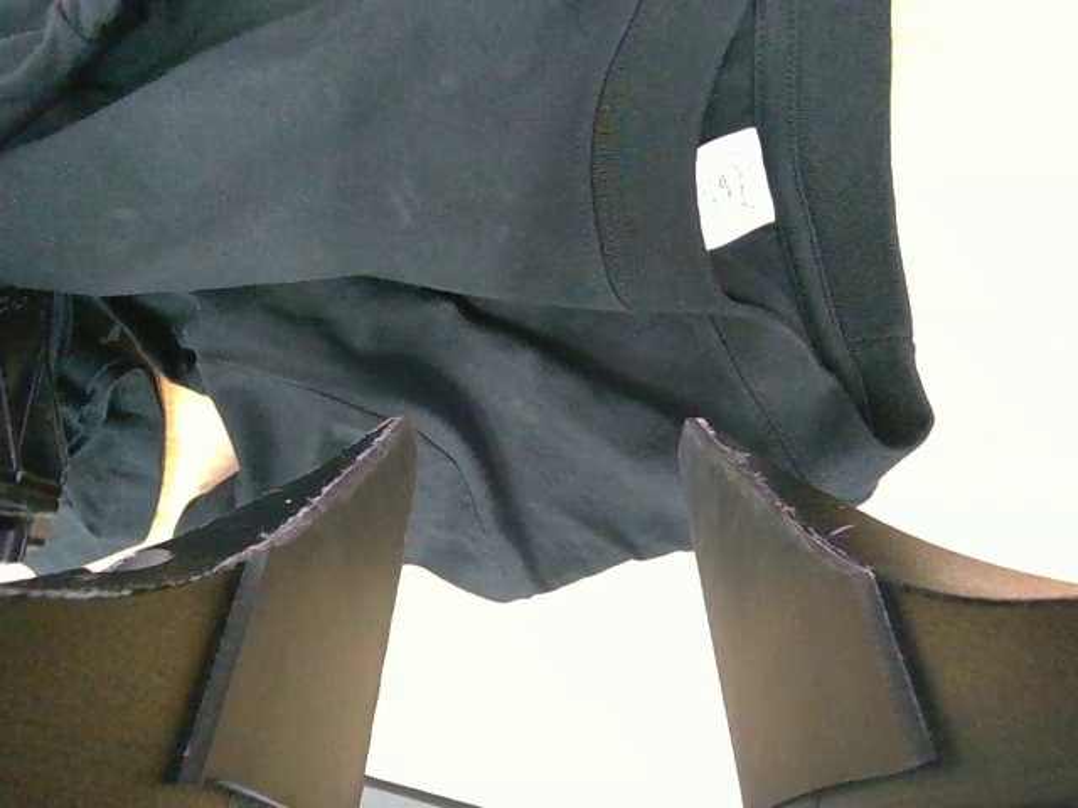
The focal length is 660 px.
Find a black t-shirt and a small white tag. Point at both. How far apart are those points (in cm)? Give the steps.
Black t-shirt: at (421, 202), depth ≈ 22.2 cm
Small white tag: at (736, 184), depth ≈ 21.2 cm
Difference across the image ≈ 10.3 cm
Depth difference = 22.2 − 21.2 = 1.0 cm
Straight-line distance = √(difference across the image² + depth difference²) = √(10.3² + 1.0²) = 10.3 cm
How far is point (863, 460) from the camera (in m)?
0.22
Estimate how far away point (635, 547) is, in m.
0.26
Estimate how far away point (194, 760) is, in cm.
6.3
